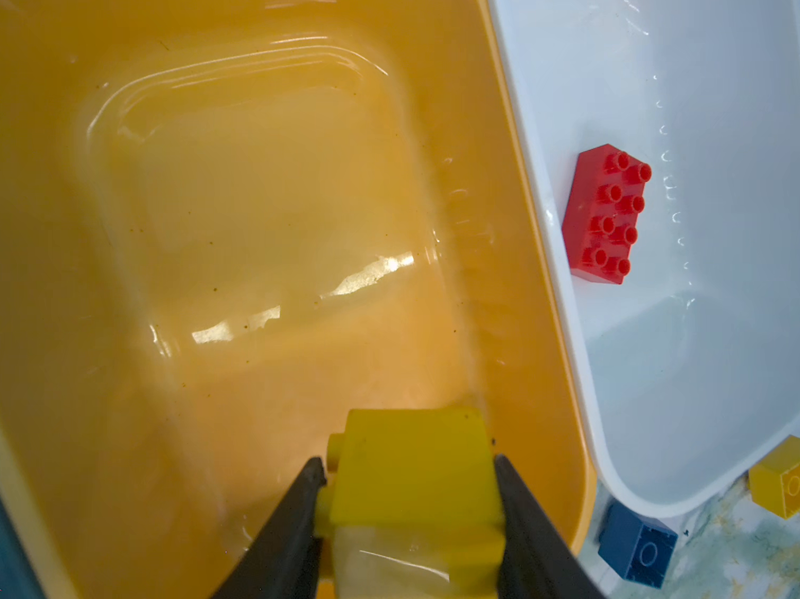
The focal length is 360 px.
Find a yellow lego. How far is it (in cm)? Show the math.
Position in the image: (409, 508)
Edges: (317, 509), (502, 509)
Apparent span = 502 - 317 = 185 px
True span ~ 3.9 cm
Depth = focal length * true span / apparent span = 360 * 3.9 / 185 = 7.6 cm
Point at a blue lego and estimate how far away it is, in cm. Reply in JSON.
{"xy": [636, 539], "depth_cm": 20.6}
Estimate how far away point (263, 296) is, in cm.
16.0
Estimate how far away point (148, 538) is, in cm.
11.8
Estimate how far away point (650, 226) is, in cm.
22.5
